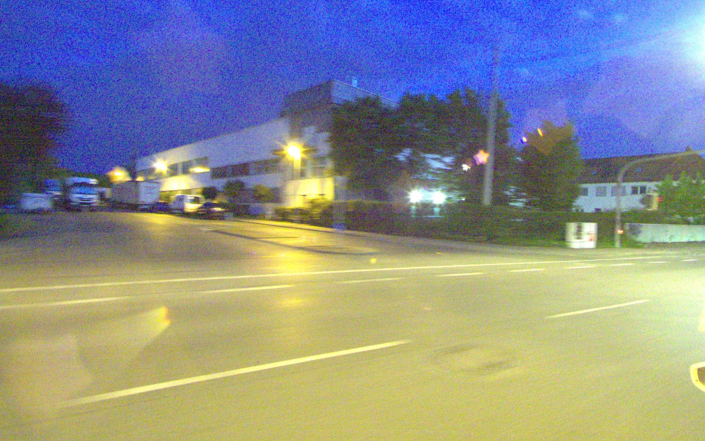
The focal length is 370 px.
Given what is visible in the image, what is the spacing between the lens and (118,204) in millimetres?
57934

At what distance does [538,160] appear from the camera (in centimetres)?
2521

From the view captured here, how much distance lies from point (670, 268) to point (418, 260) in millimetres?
9429

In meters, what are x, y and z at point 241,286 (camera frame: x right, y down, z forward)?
(-2.28, 1.31, 7.58)

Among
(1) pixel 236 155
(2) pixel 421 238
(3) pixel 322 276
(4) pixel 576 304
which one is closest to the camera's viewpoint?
(4) pixel 576 304

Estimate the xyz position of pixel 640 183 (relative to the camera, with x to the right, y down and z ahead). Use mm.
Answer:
(44582, -5448, 56678)

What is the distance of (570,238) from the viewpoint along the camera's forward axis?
69.8 feet

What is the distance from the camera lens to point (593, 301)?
7.36m

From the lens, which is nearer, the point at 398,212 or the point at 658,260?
the point at 658,260

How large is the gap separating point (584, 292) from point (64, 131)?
21.6m

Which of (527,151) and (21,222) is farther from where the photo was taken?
(527,151)

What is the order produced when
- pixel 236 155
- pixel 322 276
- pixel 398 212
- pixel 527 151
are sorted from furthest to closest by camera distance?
pixel 236 155
pixel 527 151
pixel 398 212
pixel 322 276

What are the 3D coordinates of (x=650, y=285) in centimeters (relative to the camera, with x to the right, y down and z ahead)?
(771, 161, 945)

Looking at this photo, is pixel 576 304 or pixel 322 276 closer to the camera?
pixel 576 304

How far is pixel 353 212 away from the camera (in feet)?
90.4

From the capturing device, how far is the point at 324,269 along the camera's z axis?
10.2 m

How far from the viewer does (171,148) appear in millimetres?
60097

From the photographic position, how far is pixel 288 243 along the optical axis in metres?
16.5

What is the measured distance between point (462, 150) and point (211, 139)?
3418 cm

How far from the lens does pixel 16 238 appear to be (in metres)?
13.2

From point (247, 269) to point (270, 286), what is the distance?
2.35 metres

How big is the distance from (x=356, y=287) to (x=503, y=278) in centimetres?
447

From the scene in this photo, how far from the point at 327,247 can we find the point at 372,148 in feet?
63.6
